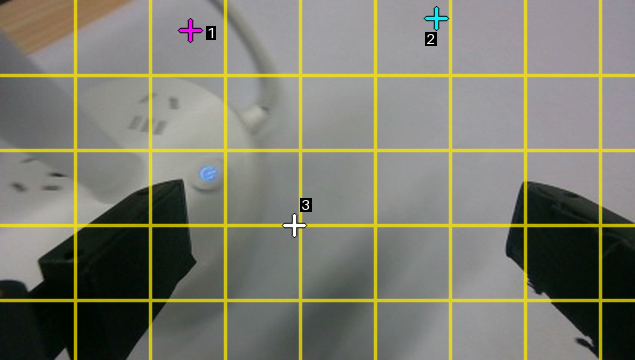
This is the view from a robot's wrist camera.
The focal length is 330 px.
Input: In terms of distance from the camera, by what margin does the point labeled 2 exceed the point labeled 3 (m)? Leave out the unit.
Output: 0.057
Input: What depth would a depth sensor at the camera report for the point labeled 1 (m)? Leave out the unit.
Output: 0.217
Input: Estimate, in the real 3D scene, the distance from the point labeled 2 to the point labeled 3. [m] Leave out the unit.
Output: 0.171
